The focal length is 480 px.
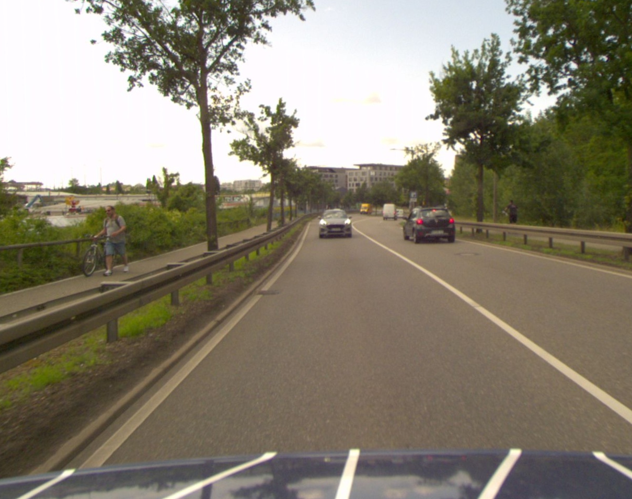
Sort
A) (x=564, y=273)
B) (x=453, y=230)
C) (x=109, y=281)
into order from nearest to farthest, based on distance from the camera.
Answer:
(x=564, y=273) < (x=109, y=281) < (x=453, y=230)

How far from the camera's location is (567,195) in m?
26.2

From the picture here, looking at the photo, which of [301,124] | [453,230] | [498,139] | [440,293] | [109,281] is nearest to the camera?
[440,293]

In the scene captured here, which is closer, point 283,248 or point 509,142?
point 283,248

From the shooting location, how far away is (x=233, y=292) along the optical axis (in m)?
9.30

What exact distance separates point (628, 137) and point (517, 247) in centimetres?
584

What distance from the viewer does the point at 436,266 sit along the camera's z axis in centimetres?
1301

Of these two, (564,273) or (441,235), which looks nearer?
(564,273)

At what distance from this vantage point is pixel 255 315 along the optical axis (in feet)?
26.2

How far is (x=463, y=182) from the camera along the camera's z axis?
44562 mm

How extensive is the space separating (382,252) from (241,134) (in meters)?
9.46

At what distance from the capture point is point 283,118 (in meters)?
23.4

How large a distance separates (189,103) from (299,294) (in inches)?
233

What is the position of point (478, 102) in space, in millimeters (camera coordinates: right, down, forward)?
(7812, -6997, 21656)

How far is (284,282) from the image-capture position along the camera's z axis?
11.2m

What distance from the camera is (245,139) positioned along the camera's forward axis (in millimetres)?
23980

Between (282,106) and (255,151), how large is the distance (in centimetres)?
260

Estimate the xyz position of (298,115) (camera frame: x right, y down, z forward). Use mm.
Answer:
(-791, -6622, 23094)

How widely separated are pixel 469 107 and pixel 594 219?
962 cm

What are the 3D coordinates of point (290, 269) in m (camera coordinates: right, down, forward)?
(-0.63, 0.54, 13.67)

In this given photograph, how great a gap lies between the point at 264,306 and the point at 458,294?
11.7 ft

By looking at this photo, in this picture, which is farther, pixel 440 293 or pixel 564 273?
pixel 564 273

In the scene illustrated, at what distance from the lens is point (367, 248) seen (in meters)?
19.0
